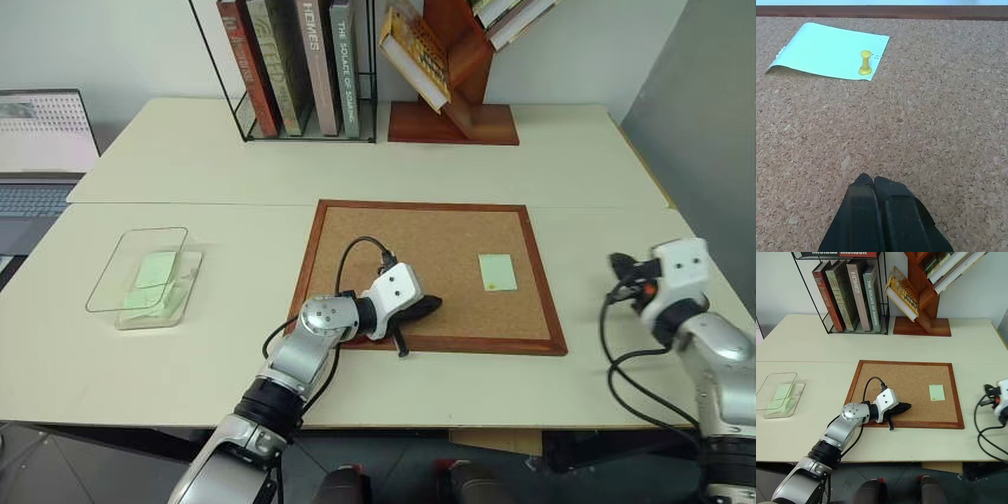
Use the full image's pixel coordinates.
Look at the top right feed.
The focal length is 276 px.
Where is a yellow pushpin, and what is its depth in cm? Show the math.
Location: (865, 64)
Opposite edges: (865, 50), (865, 75)
Apparent span = 75 - 50 = 25 px
True span ≈ 1.4 cm
Distance from the camera = focal length · true span / apparent span = 276 · 1.4 / 25 = 15.5 cm
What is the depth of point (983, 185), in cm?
10.3
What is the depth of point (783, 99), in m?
0.156
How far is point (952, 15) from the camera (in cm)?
19.1
